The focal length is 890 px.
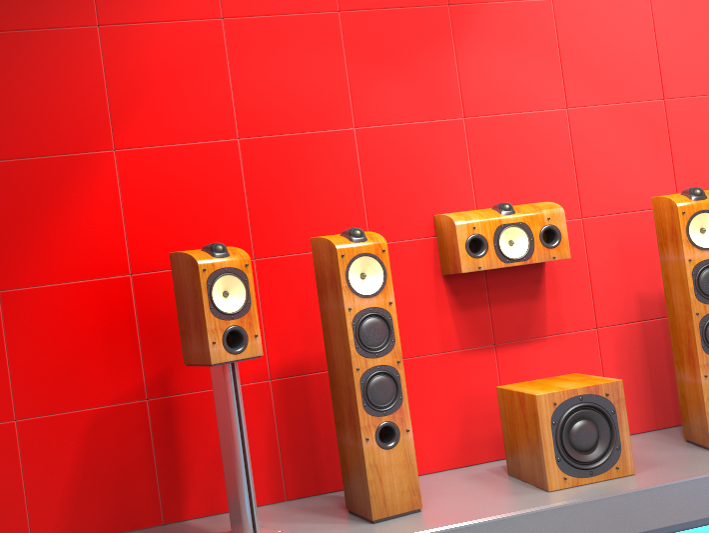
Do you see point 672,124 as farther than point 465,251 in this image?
Yes

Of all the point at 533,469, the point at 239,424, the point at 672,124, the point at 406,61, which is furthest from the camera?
the point at 672,124

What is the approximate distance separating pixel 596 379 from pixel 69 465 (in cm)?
207

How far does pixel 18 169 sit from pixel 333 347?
4.61 ft

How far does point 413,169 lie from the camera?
12.6ft

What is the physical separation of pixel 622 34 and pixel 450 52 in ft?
2.80

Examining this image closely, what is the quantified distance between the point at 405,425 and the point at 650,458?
108cm

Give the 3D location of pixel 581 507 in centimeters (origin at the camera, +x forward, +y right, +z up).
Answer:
(309, 79, -83)

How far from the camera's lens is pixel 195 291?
9.94 feet

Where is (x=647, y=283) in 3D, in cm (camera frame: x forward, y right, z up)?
(409, 134, -8)

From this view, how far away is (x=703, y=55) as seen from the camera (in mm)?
4230

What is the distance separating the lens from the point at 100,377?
3.45 m

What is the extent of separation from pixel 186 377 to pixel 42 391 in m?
0.55

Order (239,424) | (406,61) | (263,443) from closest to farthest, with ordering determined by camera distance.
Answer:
1. (239,424)
2. (263,443)
3. (406,61)

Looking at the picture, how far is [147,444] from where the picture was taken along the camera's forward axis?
3.48 meters

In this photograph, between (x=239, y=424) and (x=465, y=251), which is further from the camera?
(x=465, y=251)

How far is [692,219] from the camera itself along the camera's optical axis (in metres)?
3.57

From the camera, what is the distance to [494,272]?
12.8 feet

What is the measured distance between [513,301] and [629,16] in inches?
56.7

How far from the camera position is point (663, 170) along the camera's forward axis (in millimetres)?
4145

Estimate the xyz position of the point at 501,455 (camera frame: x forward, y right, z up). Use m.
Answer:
(3.87, 0.64, -0.82)

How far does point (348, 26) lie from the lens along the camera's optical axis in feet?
12.4

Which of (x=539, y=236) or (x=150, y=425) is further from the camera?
(x=539, y=236)
